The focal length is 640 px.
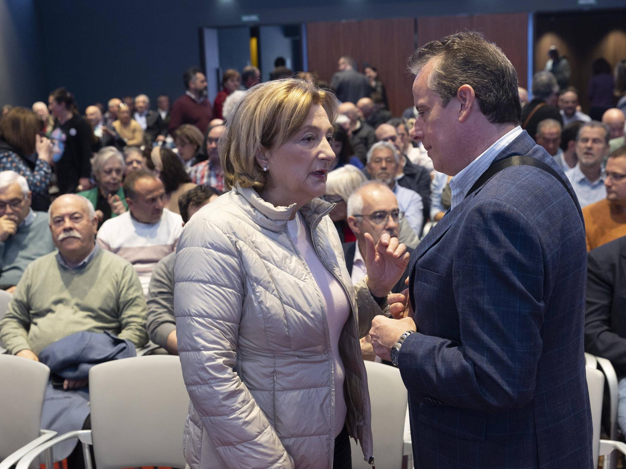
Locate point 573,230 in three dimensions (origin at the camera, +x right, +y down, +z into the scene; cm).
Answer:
(48, -1, 121)

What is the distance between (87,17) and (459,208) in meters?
14.6

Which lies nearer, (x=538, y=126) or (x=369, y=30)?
(x=538, y=126)

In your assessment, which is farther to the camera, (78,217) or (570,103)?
(570,103)

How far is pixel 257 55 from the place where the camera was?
47.0 feet

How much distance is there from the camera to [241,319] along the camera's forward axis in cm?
147

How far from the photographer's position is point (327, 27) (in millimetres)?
13140

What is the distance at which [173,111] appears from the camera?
25.1 ft

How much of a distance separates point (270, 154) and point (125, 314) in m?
1.78

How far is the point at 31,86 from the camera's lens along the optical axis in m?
13.9

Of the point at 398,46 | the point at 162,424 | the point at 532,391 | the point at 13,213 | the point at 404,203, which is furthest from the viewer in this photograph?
the point at 398,46

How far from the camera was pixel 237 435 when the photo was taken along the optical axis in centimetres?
140

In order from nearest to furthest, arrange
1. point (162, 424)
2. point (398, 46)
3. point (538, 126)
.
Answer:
point (162, 424) → point (538, 126) → point (398, 46)

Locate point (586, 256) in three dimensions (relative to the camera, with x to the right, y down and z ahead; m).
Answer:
(0.51, 0.04, 1.21)

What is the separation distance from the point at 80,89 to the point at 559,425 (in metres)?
14.8

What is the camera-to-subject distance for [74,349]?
2703 mm

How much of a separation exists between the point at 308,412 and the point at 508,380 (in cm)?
53

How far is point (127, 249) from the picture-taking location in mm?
3782

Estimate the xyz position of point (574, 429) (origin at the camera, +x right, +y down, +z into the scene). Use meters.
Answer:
(0.51, 0.38, 1.27)

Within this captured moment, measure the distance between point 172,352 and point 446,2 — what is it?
11.5 meters

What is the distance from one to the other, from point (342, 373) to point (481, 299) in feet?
1.97

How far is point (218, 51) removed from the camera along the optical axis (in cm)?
1450

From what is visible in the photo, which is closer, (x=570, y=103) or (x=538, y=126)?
(x=538, y=126)
